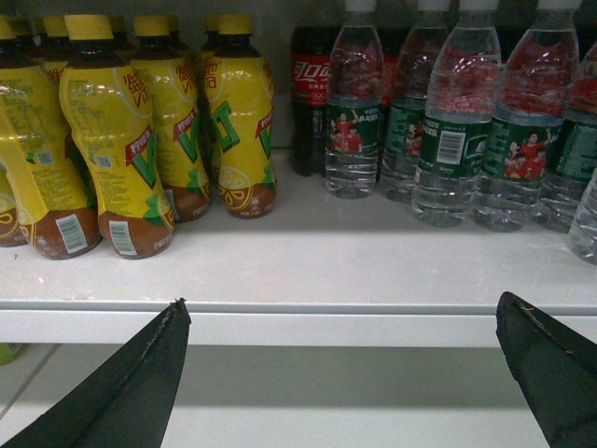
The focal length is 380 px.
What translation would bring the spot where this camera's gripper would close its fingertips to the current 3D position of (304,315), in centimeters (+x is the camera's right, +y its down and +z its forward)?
(-1.0, 4.4, 20.3)

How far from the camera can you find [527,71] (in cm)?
33.1

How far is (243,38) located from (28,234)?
0.269m

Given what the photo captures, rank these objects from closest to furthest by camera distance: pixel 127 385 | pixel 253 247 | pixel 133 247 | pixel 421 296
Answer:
pixel 127 385 < pixel 421 296 < pixel 133 247 < pixel 253 247

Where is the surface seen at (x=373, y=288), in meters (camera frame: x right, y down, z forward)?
(0.059, 0.048, 0.326)

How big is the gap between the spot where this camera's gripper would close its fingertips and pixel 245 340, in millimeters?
228

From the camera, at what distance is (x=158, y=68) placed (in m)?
0.338

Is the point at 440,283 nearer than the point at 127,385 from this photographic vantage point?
No

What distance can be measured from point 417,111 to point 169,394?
0.392 m

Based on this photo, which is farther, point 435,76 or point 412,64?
point 412,64

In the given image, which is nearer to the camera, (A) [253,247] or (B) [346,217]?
(A) [253,247]

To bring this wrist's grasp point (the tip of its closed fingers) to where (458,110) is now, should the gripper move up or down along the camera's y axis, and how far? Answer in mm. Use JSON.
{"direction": "up", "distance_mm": 138}

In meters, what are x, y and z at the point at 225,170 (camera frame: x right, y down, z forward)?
(-0.086, -0.068, 0.402)

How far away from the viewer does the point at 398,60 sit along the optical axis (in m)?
0.405

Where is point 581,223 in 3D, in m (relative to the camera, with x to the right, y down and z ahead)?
(0.270, -0.010, 0.363)

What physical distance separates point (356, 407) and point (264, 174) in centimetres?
33.3

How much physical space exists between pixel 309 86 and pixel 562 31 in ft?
0.851

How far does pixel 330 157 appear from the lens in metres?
0.459

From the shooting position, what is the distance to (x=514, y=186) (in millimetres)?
376

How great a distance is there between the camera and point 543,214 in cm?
40.7

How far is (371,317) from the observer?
0.303 meters

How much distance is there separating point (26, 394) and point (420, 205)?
0.568m

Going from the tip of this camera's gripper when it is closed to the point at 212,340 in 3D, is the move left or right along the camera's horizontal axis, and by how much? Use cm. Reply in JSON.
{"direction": "left", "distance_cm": 8.6}

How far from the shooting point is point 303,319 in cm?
30.4

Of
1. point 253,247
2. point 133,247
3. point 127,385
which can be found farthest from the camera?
point 253,247

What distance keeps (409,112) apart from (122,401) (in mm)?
408

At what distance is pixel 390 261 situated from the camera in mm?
361
